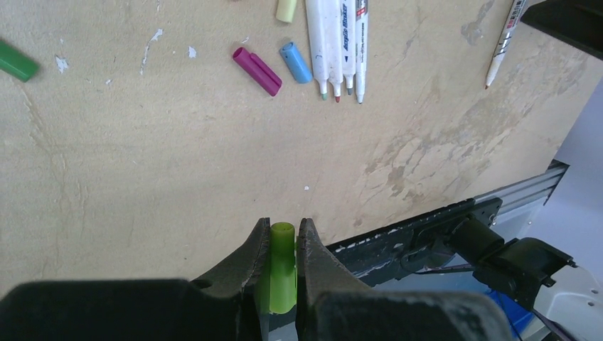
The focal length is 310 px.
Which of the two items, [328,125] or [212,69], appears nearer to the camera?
[212,69]

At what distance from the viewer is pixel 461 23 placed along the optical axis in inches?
11.47

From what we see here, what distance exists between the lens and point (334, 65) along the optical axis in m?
0.24

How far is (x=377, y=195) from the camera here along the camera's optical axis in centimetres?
37.4

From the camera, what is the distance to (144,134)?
0.21 m

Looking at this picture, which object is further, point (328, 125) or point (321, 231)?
point (321, 231)

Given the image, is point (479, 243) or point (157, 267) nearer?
point (157, 267)

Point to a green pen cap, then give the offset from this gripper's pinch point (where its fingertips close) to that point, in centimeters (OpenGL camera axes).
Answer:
(282,264), offset (-0.2, -1.2, 2.8)

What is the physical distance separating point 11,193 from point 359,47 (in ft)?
0.86

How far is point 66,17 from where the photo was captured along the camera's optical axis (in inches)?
6.37

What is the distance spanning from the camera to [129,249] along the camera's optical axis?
0.25 m

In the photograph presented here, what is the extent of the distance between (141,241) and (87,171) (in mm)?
77

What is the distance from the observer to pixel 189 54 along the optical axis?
198 mm

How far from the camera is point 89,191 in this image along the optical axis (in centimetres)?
21.4

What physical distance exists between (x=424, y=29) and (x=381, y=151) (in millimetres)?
125

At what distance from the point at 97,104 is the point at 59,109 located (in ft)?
0.07

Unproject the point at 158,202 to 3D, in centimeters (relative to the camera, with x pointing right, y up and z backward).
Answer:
(-11.8, -2.3, -24.4)

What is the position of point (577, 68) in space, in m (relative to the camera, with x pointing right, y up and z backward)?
(0.391, 0.152, -0.436)
